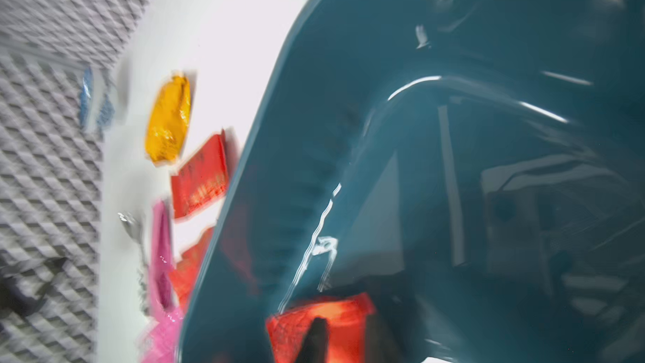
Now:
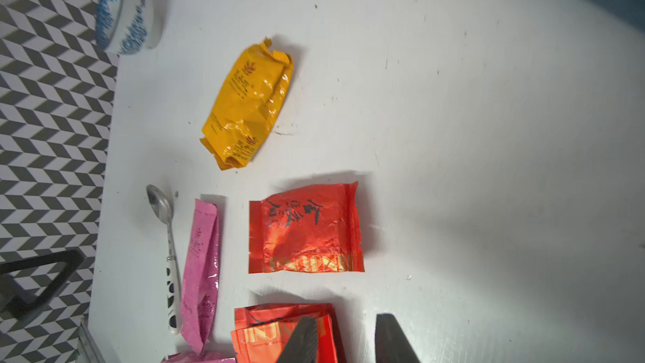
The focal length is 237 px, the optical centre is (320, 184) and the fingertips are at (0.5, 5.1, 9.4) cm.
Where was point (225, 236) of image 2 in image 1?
[171, 221]
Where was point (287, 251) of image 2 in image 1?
[191, 191]
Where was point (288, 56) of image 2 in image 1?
[184, 78]
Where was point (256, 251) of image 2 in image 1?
[178, 208]
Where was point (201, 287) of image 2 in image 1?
[158, 266]
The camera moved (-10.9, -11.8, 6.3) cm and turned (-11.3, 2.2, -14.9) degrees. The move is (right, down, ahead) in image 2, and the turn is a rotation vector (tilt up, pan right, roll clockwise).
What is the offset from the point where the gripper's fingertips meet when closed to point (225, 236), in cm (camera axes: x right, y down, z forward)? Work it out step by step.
Match in image 1: (171, 221)
Lens distortion: small
With the camera's turn undone = (171, 221) rotated by (11.3, -2.2, 14.9) degrees = (159, 133)
Parallax in y = 133 - 236 = -103 px
Pixels from centre = 133 - 184 = -51 px
Depth = (focal length * move down - pixels from centre * move ahead) / parallax = (237 * (-11.8) - (-51) * 6.3) / (-103) = (-2796.6 - (-321.3)) / (-103) = -2475.3 / (-103) = 24.0 cm
Right of the camera: about -9.6 cm
Down from the camera: about 5.0 cm
Offset = (right, down, depth) - fingertips = (-9.6, 5.0, 24.0) - (0.5, 5.1, 9.4) = (-10.1, -0.1, 14.6) cm
Between the fingers? no
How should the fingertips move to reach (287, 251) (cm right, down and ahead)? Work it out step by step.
Match in image 1: (191, 191)
Lens distortion: small
With the camera's turn undone = (191, 191) rotated by (11.3, -2.2, 14.9) degrees = (184, 107)
Parallax in y = 107 - 251 = -144 px
Pixels from centre = 107 - 184 = -77 px
Depth = (focal length * move down - pixels from centre * move ahead) / parallax = (237 * (-11.8) - (-77) * 6.3) / (-144) = (-2796.6 - (-485.1)) / (-144) = -2311.5 / (-144) = 16.1 cm
Right of the camera: about -2.3 cm
Down from the camera: about 4.2 cm
Offset = (right, down, depth) - fingertips = (-2.3, 4.2, 16.1) - (0.5, 5.1, 9.4) = (-2.8, -0.9, 6.7) cm
Between the fingers? no
